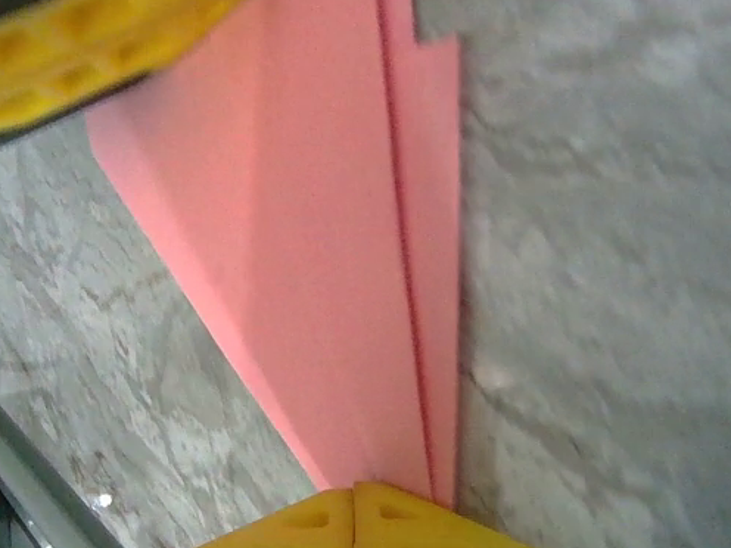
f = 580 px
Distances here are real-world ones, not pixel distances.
Tell me the distance between pixel (24, 112) and pixel (459, 252).
Answer:
7.9 centimeters
Tell me the distance between pixel (593, 230) and pixel (510, 271).
Answer:
1.1 centimeters
Tell me the distance between pixel (184, 422) and pixel (177, 279).
Answer:
3.4 centimeters
please estimate depth for pixel (459, 252)
Answer:
7.8 centimeters
